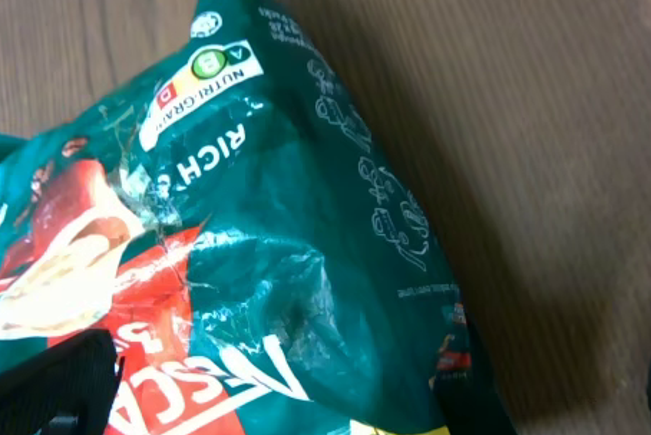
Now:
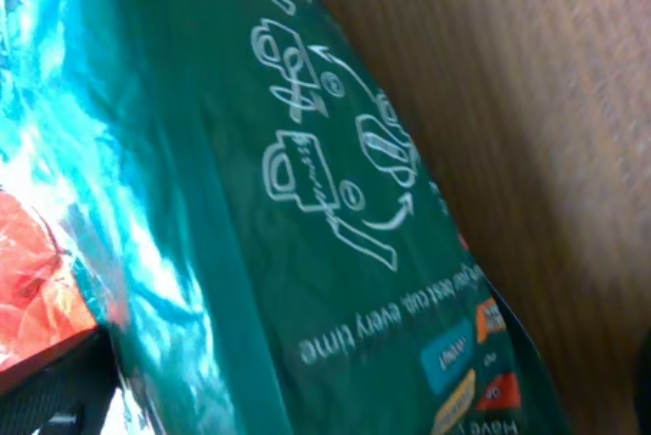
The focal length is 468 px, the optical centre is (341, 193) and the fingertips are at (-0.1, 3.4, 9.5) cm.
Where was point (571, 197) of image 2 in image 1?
[510, 229]
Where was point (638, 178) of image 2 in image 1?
[545, 219]
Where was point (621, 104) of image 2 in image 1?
[534, 179]
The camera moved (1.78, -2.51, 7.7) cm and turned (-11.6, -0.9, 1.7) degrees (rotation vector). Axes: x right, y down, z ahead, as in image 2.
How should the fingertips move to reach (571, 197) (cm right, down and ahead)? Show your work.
Match in image 1: (510, 229)
Lens distortion: small
With the camera's turn undone = (510, 229) rotated by (11.6, 0.9, -1.7) degrees = (519, 129)
Parallax in y = 129 - 197 = -68 px
Pixels from centre = 129 - 193 = -64 px
Depth = (focal length * move down - pixels from centre * move ahead) / parallax = (468 * (-2.51) - (-64) * 7.7) / (-68) = (-1174.68 - (-492.8)) / (-68) = -681.88 / (-68) = 10.0 cm
Right of the camera = (x - centre x) * depth / focal length = (571 - 341) * 10.0 / 468 = 4.9 cm
Down from the camera = (y - centre y) * depth / focal length = (197 - 193) * 10.0 / 468 = 0.1 cm
Offset = (right, down, depth) - fingertips = (4.9, 0.1, 10.0) - (-0.1, 3.4, 9.5) = (5.0, -3.3, 0.5) cm
Between the fingers? no
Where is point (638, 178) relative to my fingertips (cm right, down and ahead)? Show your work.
Match in image 1: (545, 219)
Lens distortion: small
With the camera's turn undone = (545, 219) rotated by (11.6, 0.9, -1.7) degrees = (555, 117)
Parallax in x = 555 - 638 = -83 px
Pixels from centre = 555 - 341 = 214 px
Depth = (focal length * move right - pixels from centre * move ahead) / parallax = (468 * 1.78 - 214 * 7.7) / (-83) = (833.04 - 1647.8) / (-83) = -814.76 / (-83) = 9.8 cm
Right of the camera = (x - centre x) * depth / focal length = (638 - 341) * 9.8 / 468 = 6.2 cm
Down from the camera = (y - centre y) * depth / focal length = (178 - 193) * 9.8 / 468 = -0.3 cm
Offset = (right, down, depth) - fingertips = (6.2, -0.3, 9.8) - (-0.1, 3.4, 9.5) = (6.3, -3.7, 0.3) cm
Between the fingers? no
